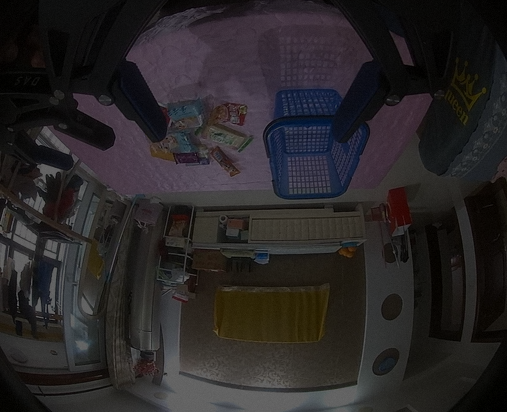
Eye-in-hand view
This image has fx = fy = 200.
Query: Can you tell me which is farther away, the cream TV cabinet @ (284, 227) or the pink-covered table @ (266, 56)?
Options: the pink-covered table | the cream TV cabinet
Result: the cream TV cabinet
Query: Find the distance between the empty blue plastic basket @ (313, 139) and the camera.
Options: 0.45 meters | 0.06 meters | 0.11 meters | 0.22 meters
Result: 0.45 meters
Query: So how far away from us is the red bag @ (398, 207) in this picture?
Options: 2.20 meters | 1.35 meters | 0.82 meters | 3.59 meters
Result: 1.35 meters
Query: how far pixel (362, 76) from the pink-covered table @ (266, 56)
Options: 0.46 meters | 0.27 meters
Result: 0.27 meters
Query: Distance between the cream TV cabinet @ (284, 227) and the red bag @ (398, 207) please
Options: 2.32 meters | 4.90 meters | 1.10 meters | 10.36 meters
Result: 1.10 meters
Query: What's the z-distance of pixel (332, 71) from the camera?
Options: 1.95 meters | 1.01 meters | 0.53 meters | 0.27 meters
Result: 0.27 meters
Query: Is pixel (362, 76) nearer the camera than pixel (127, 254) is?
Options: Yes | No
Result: Yes
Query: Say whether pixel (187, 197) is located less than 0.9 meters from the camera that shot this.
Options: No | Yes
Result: No
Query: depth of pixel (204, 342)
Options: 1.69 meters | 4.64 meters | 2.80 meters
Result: 1.69 meters
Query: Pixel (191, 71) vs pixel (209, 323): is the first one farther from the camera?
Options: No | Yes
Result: No
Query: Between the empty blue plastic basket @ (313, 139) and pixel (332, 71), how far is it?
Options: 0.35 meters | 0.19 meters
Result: 0.19 meters
